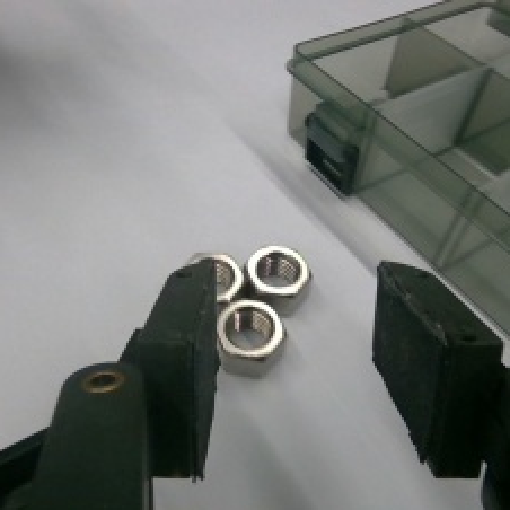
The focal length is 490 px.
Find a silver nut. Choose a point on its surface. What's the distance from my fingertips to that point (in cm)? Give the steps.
Where the fingertips would meet: pixel (295, 298), depth ≈ 11.2 cm
Silver nut: pixel (249, 321), depth ≈ 16.0 cm
Ahead = object depth − fingertip depth = 16.0 − 11.2 = 4.8 cm
Right of the fingertips ≈ -1.1 cm
Down from the fingertips ≈ 1.0 cm
Straight-line distance = √(ahead² + right² + down²) = √(4.8² + (-1.1)² + 1.0²) = 5.0 cm
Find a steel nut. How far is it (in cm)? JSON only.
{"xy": [229, 274], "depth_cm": 16.7}
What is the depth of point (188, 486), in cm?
13.3
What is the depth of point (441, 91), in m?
0.189
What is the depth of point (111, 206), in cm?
19.6
